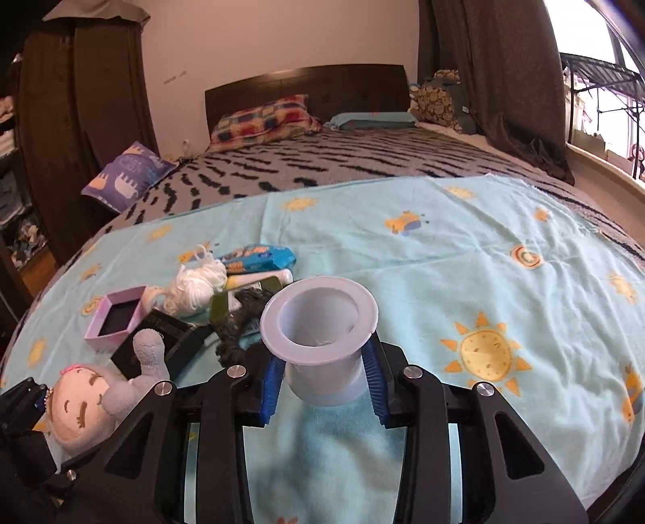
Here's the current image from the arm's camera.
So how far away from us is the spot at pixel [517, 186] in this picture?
Approximately 41.4cm.

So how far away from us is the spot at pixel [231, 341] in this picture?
Approximately 15.7cm.

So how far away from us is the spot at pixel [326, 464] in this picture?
Approximately 9.7cm.

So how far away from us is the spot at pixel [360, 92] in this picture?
Approximately 141.9cm.

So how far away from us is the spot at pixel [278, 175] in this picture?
Approximately 59.2cm.

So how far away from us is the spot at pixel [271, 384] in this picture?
Approximately 7.7cm.

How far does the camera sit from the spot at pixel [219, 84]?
Approximately 135.0cm.

